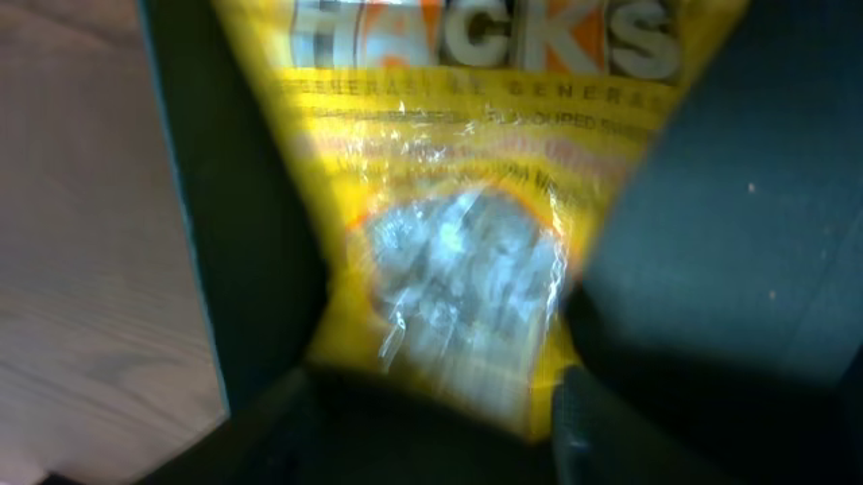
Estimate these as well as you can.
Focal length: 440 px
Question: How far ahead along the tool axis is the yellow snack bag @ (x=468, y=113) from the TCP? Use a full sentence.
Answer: Along where the gripper points, the separation between its tips and the yellow snack bag @ (x=468, y=113) is 4.4 centimeters.

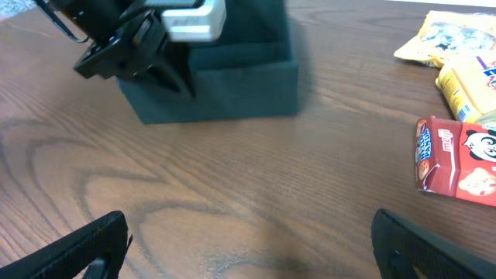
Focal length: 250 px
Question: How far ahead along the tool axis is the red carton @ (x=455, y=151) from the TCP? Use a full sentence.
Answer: Along where the gripper points, the separation between its tips and the red carton @ (x=455, y=151) is 10.9 centimeters.

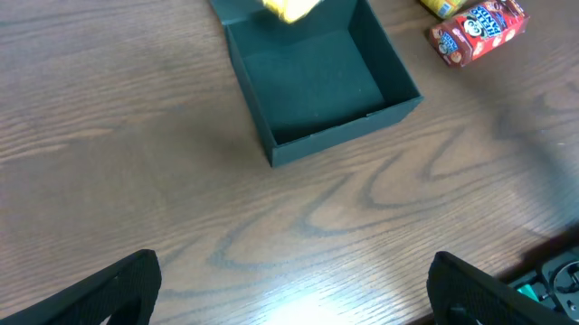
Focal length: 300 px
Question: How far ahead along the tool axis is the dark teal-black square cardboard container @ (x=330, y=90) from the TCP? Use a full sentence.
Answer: Along where the gripper points, the separation between its tips and the dark teal-black square cardboard container @ (x=330, y=90) is 37.8 centimeters.

